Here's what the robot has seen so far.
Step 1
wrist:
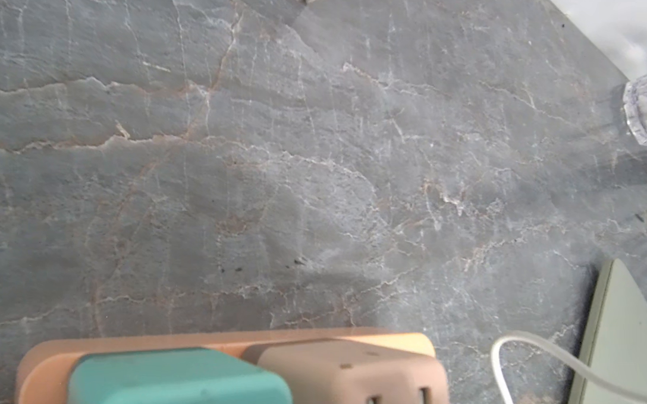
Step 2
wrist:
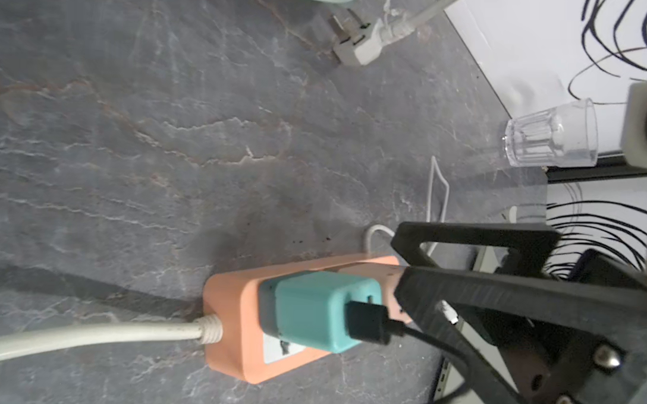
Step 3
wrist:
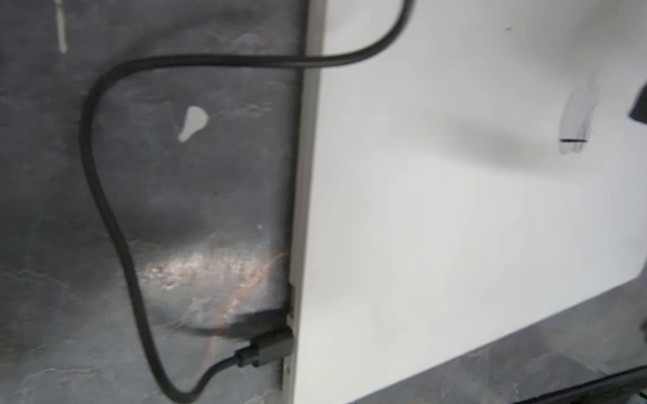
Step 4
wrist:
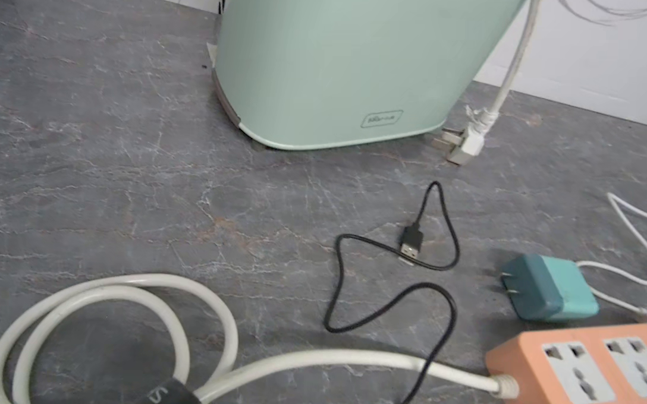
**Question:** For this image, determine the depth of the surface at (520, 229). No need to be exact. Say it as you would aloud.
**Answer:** three hundred ninety-two millimetres

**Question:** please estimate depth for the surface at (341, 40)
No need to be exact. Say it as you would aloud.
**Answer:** two hundred seventy-four millimetres

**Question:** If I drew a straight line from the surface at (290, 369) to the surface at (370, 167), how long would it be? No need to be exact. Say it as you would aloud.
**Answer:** one hundred ninety-two millimetres

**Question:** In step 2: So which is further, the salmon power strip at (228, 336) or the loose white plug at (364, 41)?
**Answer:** the loose white plug

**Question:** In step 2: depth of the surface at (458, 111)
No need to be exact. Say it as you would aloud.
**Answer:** five hundred nine millimetres

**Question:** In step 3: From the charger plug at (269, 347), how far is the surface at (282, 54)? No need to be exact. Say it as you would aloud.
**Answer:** ninety-five millimetres

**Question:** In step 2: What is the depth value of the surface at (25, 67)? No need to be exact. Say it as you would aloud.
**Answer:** one hundred thirty-eight millimetres

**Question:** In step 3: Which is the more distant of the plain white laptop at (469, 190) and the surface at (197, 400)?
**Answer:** the plain white laptop at (469, 190)

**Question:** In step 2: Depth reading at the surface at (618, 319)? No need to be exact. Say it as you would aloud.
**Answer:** one hundred forty-nine millimetres

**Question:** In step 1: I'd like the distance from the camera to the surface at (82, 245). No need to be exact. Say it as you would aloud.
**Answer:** one hundred twenty-two millimetres

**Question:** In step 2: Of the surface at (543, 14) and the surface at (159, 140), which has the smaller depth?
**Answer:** the surface at (159, 140)

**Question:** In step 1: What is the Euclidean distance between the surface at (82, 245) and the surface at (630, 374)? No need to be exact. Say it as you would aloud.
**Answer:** three hundred ninety-nine millimetres

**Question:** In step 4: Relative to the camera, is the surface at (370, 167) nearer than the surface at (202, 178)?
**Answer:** no

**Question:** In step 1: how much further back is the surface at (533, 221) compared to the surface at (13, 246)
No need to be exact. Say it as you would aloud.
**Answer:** two hundred sixteen millimetres

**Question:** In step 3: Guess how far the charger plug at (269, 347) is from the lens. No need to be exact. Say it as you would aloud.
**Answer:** one hundred forty-five millimetres

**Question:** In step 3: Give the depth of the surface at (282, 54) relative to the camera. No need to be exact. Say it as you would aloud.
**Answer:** one hundred twenty-four millimetres

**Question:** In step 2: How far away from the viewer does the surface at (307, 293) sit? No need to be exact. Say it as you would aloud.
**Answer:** one hundred eighty-nine millimetres

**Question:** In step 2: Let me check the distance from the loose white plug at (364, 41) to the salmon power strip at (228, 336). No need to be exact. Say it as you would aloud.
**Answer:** two hundred three millimetres

